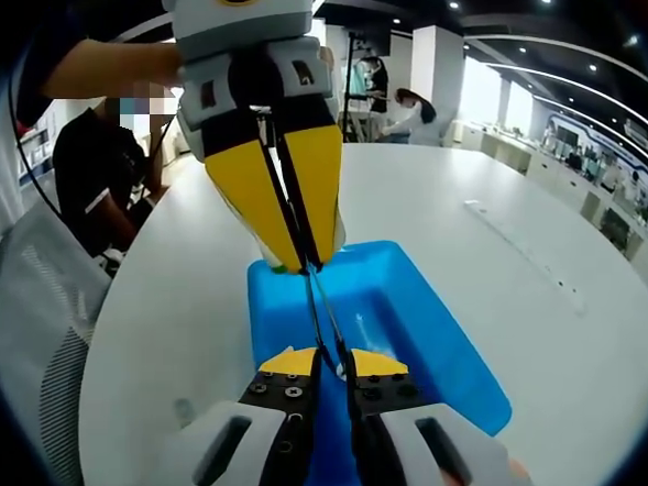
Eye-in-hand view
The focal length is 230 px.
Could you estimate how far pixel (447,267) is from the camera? Roughly 23.9 cm from the viewpoint.
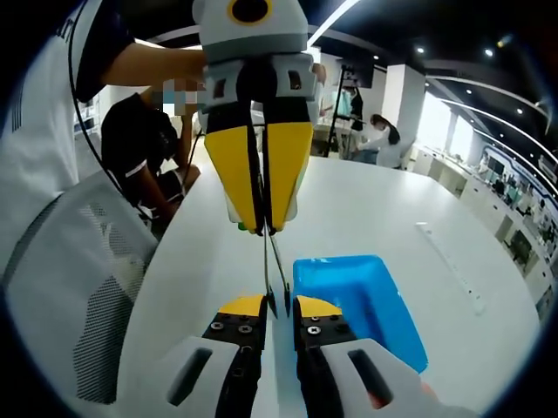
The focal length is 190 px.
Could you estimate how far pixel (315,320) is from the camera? Roughly 7.7 cm from the viewpoint.
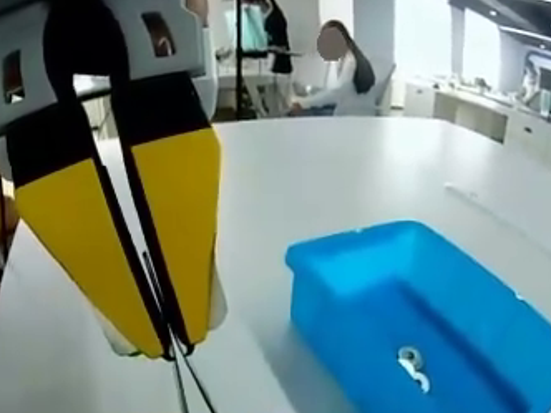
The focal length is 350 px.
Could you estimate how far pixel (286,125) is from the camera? Roughly 75.9 cm from the viewpoint.
